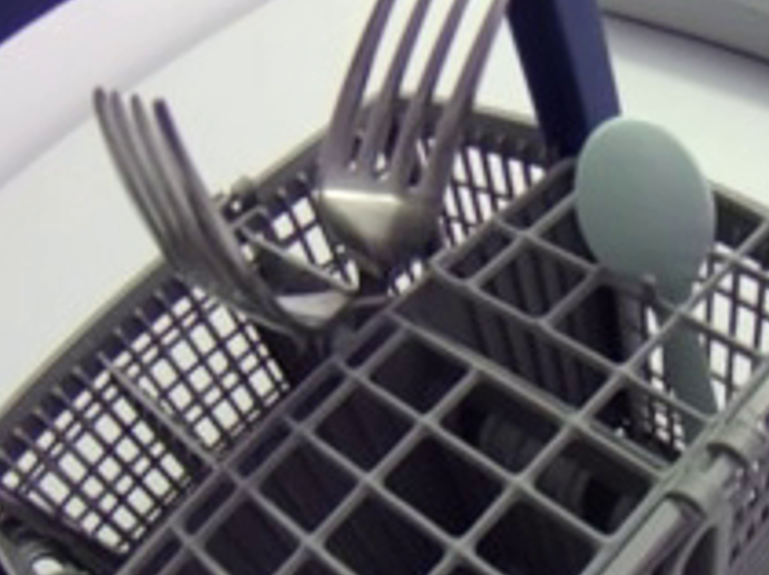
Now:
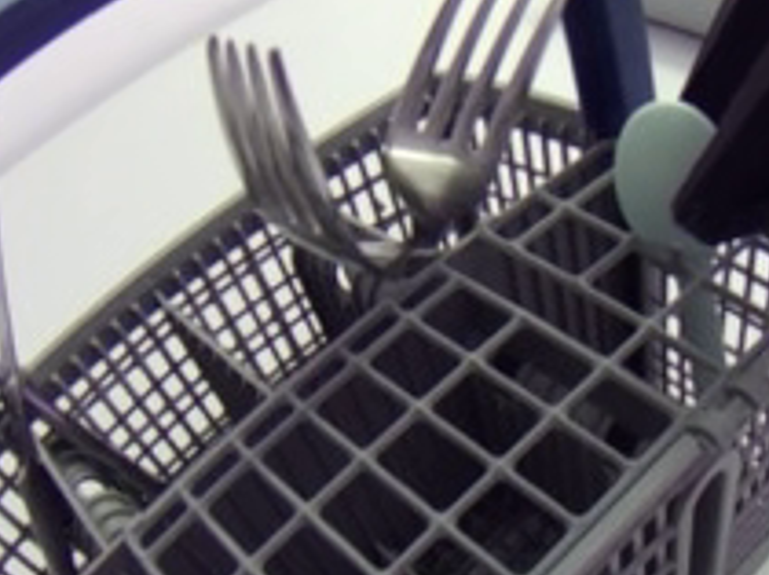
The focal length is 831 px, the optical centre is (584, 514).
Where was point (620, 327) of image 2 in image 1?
[592, 373]
